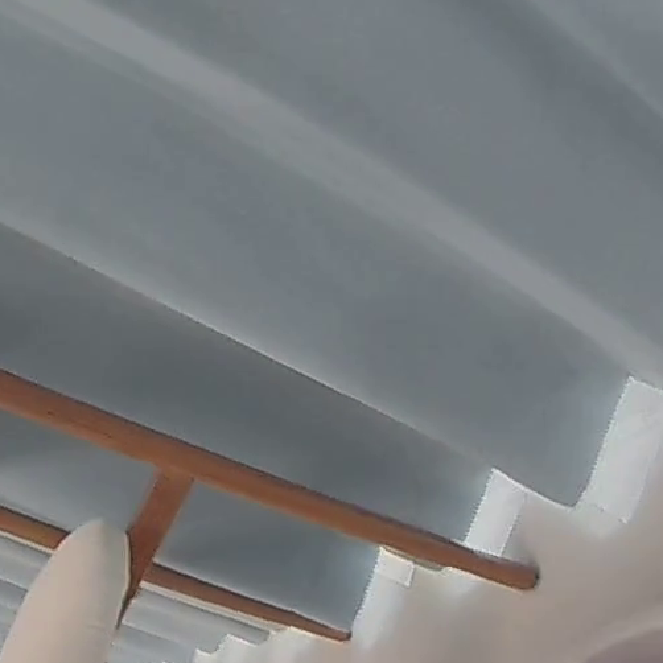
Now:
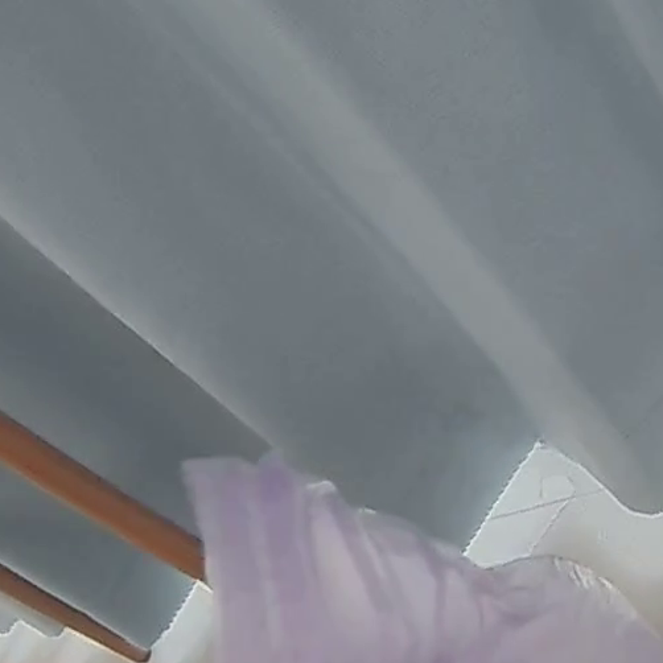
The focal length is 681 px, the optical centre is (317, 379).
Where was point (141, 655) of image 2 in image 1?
[345, 635]
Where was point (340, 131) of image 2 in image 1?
[425, 202]
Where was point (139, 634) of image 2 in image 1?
[338, 618]
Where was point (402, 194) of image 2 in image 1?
[478, 232]
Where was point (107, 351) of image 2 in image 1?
[282, 392]
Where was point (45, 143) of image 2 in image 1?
[211, 255]
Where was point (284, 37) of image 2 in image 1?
[373, 153]
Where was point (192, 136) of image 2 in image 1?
[315, 223]
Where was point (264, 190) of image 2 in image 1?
[376, 247]
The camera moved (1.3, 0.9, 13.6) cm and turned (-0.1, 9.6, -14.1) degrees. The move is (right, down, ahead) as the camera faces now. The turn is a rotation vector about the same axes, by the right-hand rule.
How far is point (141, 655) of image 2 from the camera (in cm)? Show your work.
Match in image 1: (345, 635)
Lens distortion: too large to triangulate
Depth ≈ 73.4 cm
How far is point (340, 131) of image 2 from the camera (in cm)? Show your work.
Match in image 1: (425, 202)
Lens distortion: too large to triangulate
Depth ≈ 29.3 cm
